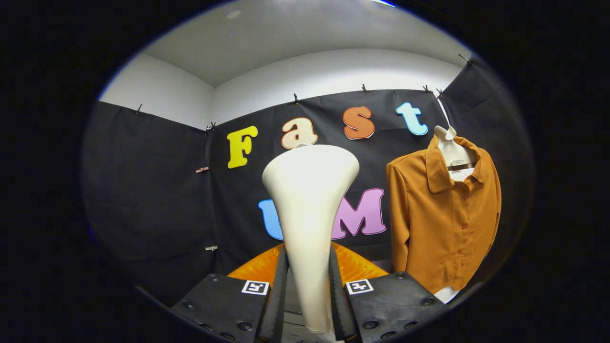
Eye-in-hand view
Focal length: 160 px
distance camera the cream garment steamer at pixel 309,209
121 millimeters.
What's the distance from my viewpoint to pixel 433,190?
290 millimeters.
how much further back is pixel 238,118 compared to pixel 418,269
826 millimeters.
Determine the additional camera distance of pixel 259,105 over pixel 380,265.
688 millimeters.
